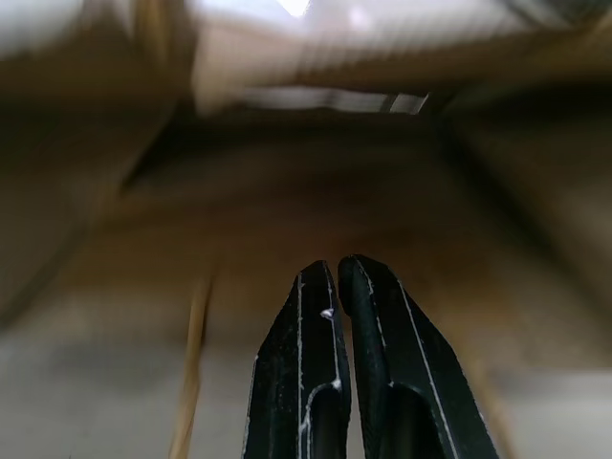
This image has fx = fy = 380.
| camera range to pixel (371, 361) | 66 millimetres |
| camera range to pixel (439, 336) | 68 millimetres |
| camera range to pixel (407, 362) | 61 millimetres |
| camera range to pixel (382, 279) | 80 millimetres |
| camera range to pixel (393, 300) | 74 millimetres |
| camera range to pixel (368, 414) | 67 millimetres |
